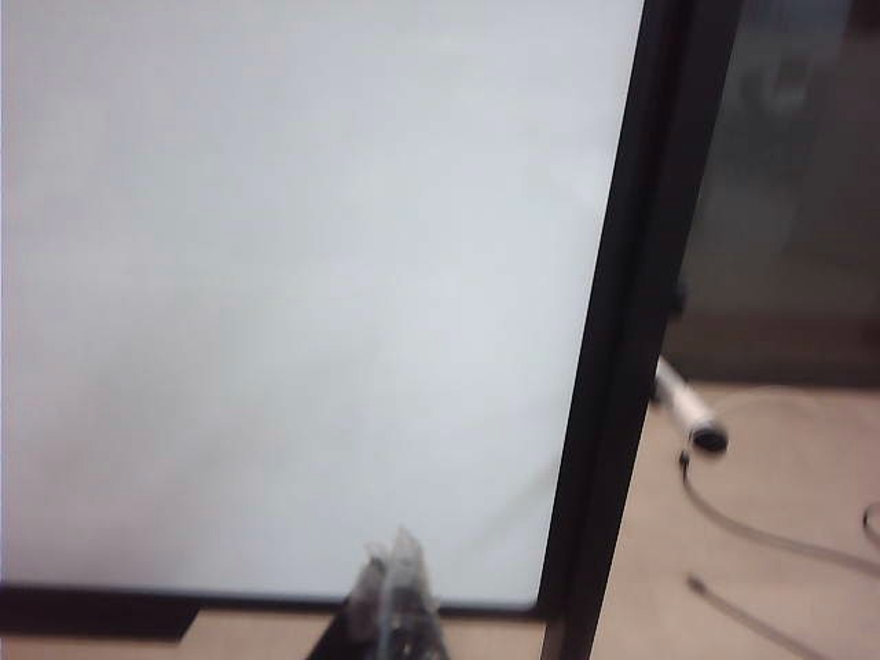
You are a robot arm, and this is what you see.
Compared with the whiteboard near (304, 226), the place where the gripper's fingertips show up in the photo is lower.
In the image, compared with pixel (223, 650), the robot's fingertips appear higher.
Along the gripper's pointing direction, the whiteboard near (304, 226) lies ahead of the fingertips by 21.5 cm.
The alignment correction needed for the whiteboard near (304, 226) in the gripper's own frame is 6.4 cm to the left and 3.2 cm down.
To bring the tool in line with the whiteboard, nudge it left.
